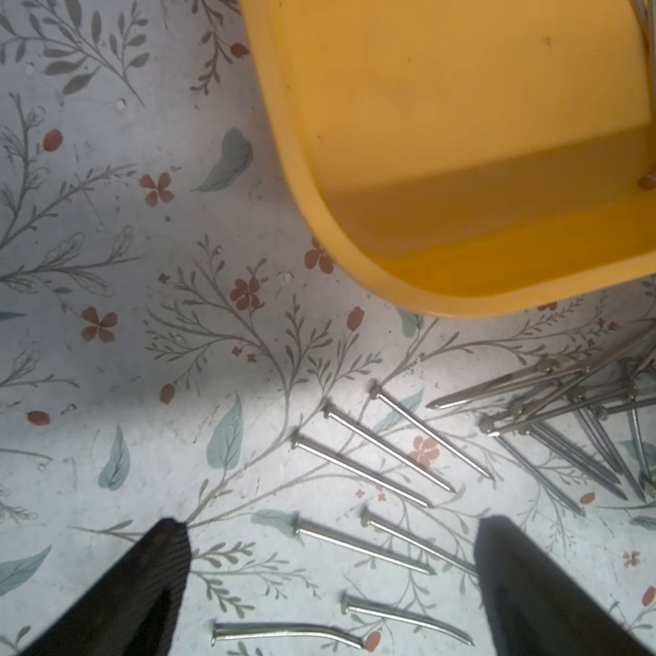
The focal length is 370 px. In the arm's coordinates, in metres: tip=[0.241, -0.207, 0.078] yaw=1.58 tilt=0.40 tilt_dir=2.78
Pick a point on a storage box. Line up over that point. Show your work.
Storage box: pixel (371, 170)
Spot straight below the gripper: (305, 436)
Offset right in the picture ≈ 0.028 m
Offset up in the picture ≈ 0.104 m
Picture right, in the arm's axes = (cos(yaw), sin(yaw)) = (cos(1.58), sin(1.58)) = (-0.009, 1.000)
Picture up, in the arm's axes = (-sin(yaw), cos(yaw)) = (-1.000, -0.009)
Move = offset right · picture right + offset up · picture up = 0.028 · (-0.009, 1.000) + 0.104 · (-1.000, -0.009) = (-0.104, 0.027) m
New position = tip + move = (0.241, -0.207) + (-0.104, 0.027) = (0.137, -0.180) m
Distance to move = √((-0.104)² + 0.027²) = 0.107 m
Lined up already (within 0.02 m)? 0.107 ≥ 0.02, so no
